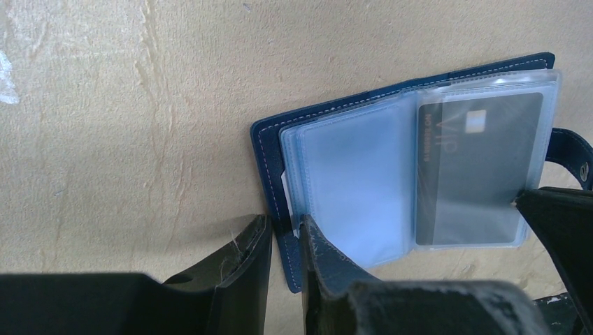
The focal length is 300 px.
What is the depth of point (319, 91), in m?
0.136
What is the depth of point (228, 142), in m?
0.132
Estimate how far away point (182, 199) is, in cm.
13.6
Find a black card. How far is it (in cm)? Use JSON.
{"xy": [476, 132], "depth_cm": 14.1}
